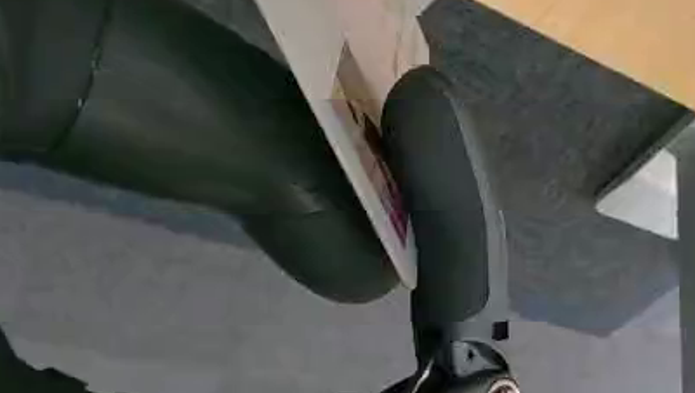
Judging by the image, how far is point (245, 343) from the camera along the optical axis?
6.494 ft

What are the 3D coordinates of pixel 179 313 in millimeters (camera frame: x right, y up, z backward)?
(-395, -285, -1852)

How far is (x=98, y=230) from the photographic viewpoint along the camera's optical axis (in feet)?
5.302

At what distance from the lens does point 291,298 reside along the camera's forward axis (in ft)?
6.084

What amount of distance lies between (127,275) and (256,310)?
12.36 inches

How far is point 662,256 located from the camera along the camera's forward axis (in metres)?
1.850

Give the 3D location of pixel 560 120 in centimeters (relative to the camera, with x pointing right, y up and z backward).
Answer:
(41.8, 14.8, -145.3)

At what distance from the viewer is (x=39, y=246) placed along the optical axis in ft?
5.366

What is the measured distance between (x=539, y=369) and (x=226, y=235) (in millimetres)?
1106

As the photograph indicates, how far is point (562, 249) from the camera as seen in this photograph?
5.874 ft

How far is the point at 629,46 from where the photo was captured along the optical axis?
0.284m

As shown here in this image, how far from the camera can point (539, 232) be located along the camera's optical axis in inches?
68.37

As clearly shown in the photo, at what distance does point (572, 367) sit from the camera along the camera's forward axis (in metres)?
2.249

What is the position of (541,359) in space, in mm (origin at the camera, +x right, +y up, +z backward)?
(583, -488, -2177)
